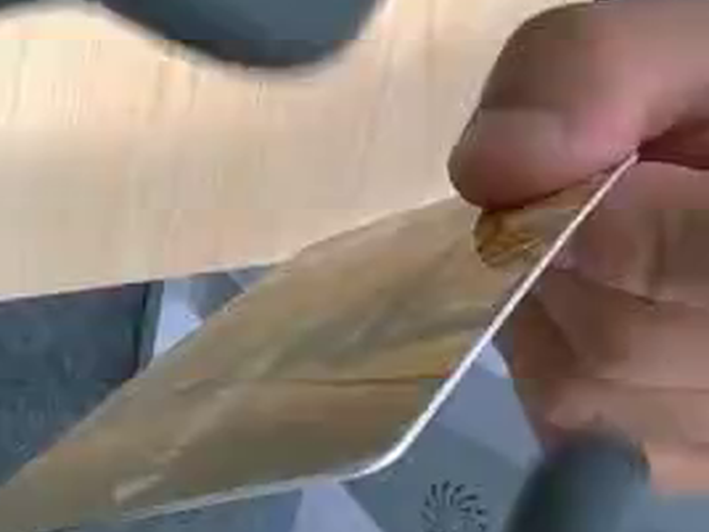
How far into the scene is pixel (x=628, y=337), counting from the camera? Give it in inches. Pixel (x=628, y=337) is at a depth of 6.3 inches.
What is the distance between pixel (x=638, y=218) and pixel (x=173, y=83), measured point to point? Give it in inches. The Euclidean distance from pixel (x=638, y=218) to pixel (x=173, y=83) measures 11.2 inches.
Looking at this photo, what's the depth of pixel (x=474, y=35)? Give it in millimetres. Along the camera's viewing axis, pixel (x=474, y=35) is 539 millimetres out.
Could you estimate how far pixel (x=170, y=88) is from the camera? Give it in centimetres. The camera sees pixel (x=170, y=88) at a depth of 40.9 centimetres.
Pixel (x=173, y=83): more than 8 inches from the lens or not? Yes.
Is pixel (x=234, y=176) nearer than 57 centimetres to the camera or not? Yes.
